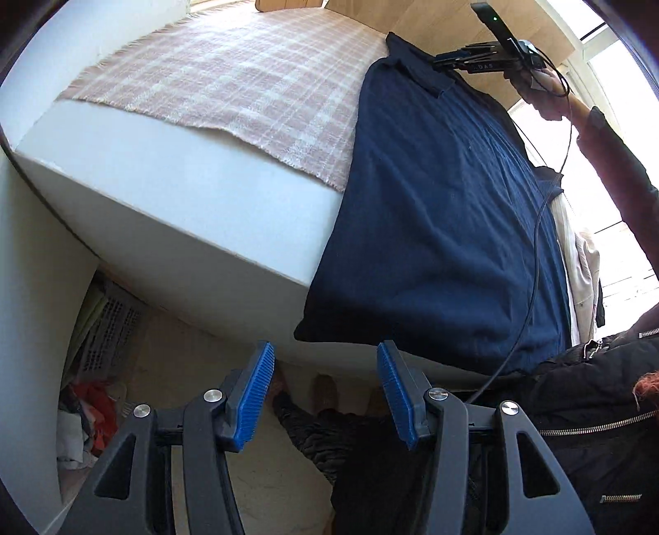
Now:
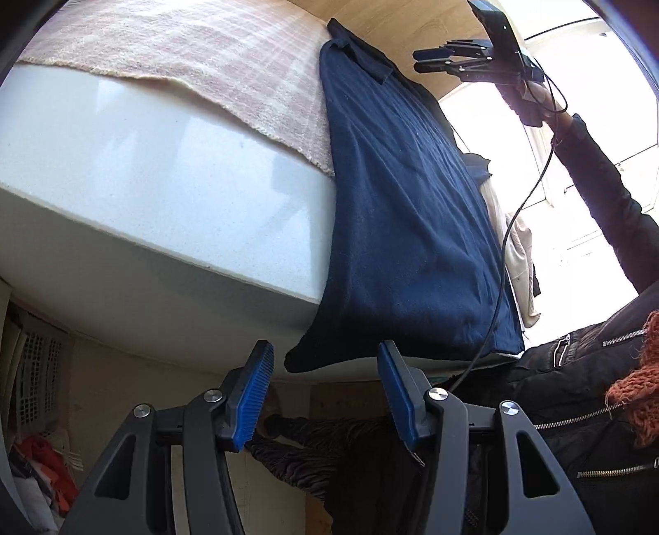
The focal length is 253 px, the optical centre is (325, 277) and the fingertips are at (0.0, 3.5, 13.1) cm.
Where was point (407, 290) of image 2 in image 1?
[401, 292]
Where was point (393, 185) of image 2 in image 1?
[406, 200]
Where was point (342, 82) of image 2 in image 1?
[383, 104]
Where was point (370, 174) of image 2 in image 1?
[381, 190]
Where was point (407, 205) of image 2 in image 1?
[420, 217]
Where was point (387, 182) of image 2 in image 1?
[399, 198]
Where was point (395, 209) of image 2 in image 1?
[403, 221]
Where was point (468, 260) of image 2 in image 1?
[501, 275]
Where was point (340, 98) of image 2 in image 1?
[374, 121]
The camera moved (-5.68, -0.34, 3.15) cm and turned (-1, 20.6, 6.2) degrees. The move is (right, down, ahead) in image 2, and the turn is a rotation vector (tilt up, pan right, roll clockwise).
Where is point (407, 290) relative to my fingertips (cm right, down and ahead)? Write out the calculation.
Same point in image 1: (401, 292)
Lens distortion: small
With the camera's turn undone = (401, 292) rotated by (1, -20.6, -6.2) degrees = (309, 284)
Shift in x = 309 − 407 = -98 px
Pixels from centre = 309 − 325 = -16 px
Depth = (focal length × move right − pixels from centre × move ahead) / shift = (253 × (-5.68) − (-16) × 3.15) / (-98) = (-1437.04 − (-50.4)) / (-98) = -1386.64 / (-98) = 14.1 cm
Right of the camera ≈ 4.8 cm
Down from the camera ≈ 0.8 cm
Offset = (right, down, depth) − fingertips = (4.8, 0.8, 14.1) − (0.0, 3.5, 13.1) = (4.8, -2.7, 1.0) cm
Would closing now pinch that exact spot? no
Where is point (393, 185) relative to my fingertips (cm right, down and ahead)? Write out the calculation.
Same point in image 1: (406, 200)
Lens distortion: small
With the camera's turn undone = (406, 200) rotated by (1, -20.6, -6.2) degrees = (304, 195)
Shift in x = 304 − 393 = -89 px
Pixels from centre = 304 − 325 = -21 px
Depth = (focal length × move right − pixels from centre × move ahead) / shift = (253 × (-5.68) − (-21) × 3.15) / (-89) = (-1437.04 − (-66.15)) / (-89) = -1370.89 / (-89) = 15.4 cm
Right of the camera ≈ 4.4 cm
Down from the camera ≈ -6.0 cm
Offset = (right, down, depth) − fingertips = (4.4, -6.0, 15.4) − (0.0, 3.5, 13.1) = (4.4, -9.5, 2.3) cm
Would closing now pinch that exact spot? no
